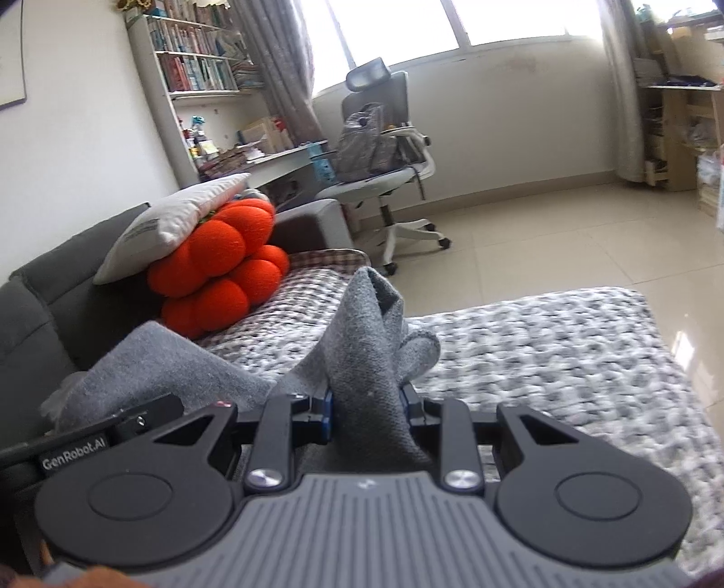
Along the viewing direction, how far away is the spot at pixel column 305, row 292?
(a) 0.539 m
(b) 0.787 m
b
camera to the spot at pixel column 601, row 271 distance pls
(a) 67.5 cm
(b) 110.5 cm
b
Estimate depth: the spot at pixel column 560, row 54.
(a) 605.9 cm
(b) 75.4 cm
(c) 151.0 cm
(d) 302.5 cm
c
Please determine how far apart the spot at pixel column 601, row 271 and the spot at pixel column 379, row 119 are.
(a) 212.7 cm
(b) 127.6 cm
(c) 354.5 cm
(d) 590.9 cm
b
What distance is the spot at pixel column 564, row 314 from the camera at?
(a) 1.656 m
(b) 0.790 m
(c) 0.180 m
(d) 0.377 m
d
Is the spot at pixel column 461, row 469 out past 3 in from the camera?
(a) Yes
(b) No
b
